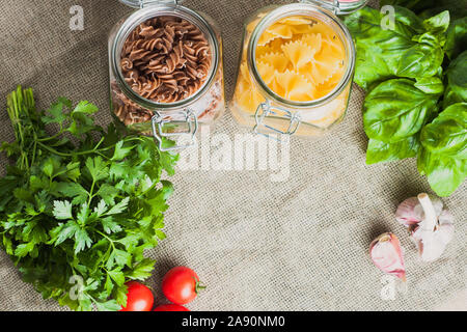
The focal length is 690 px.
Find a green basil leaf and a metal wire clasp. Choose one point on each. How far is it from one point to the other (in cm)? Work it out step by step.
Green basil leaf: pixel (396, 46), depth: about 56.9 cm
Metal wire clasp: pixel (274, 114), depth: about 55.2 cm
Offset across the image: about 11.7 cm
Depth offset = 56.9 - 55.2 = 1.7 cm
Total distance = sqrt(offset across the image^2 + depth offset^2) = sqrt(11.7^2 + 1.7^2) = 11.8 cm
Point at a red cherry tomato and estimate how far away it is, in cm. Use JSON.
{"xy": [181, 285], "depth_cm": 60.6}
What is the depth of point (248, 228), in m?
0.634
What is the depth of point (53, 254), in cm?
56.8
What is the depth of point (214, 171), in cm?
63.4
